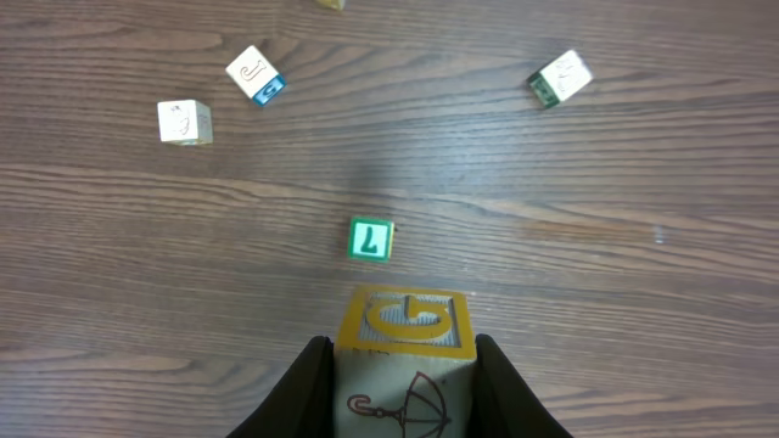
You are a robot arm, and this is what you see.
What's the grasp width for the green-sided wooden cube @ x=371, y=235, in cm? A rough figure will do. 3
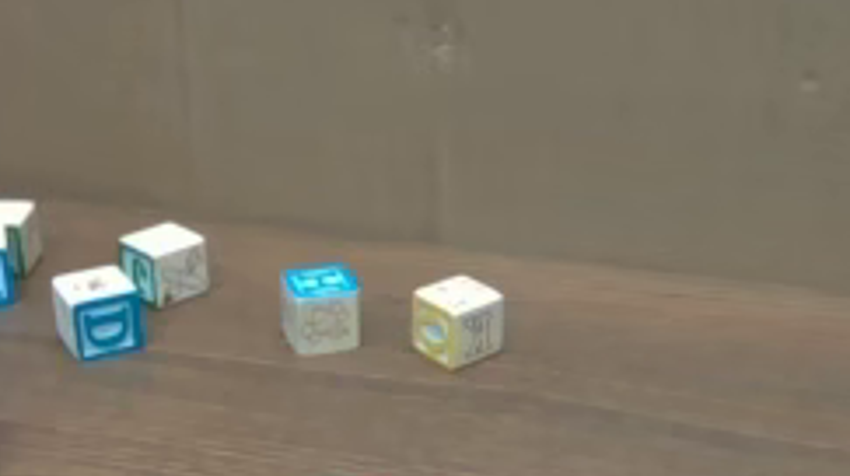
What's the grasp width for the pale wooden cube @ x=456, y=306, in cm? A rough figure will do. 4
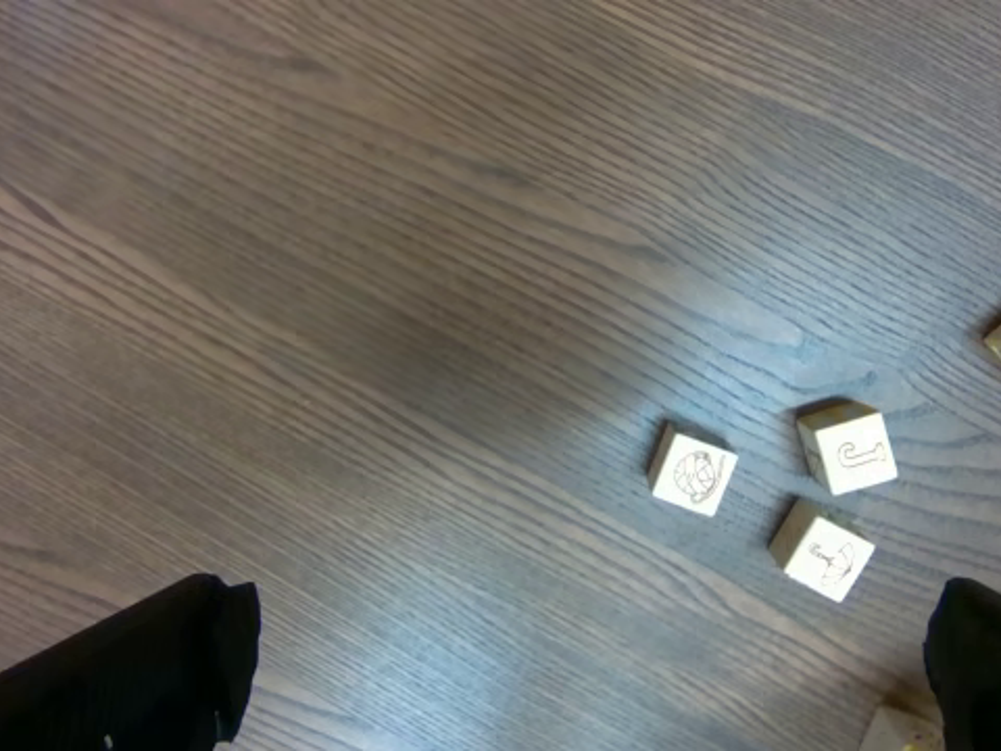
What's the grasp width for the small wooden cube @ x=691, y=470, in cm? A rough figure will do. 3
